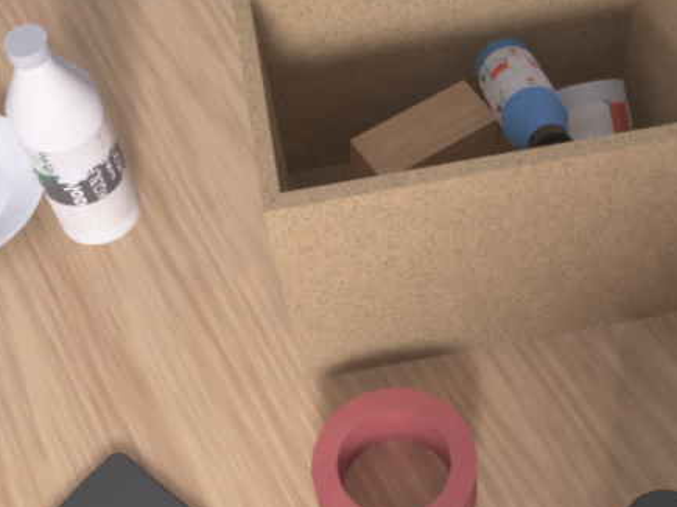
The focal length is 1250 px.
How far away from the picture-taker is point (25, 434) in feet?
3.035

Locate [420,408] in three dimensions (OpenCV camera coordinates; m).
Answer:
(0.056, 0.105, 0.853)

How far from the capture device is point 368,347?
0.900 meters

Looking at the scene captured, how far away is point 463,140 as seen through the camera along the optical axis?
2.903ft

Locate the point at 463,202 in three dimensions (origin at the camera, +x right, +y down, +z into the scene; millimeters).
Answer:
(76, -31, 766)

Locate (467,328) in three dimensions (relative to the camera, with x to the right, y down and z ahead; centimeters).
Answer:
(9.3, 5.4, 90.0)

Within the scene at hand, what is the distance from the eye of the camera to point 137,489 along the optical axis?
88.5 cm

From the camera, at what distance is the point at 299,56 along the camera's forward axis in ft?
2.995

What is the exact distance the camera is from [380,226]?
77.4 centimetres

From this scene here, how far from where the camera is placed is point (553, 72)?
97.0 cm

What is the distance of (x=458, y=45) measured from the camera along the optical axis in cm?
92.9

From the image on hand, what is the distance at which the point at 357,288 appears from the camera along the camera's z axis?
830mm
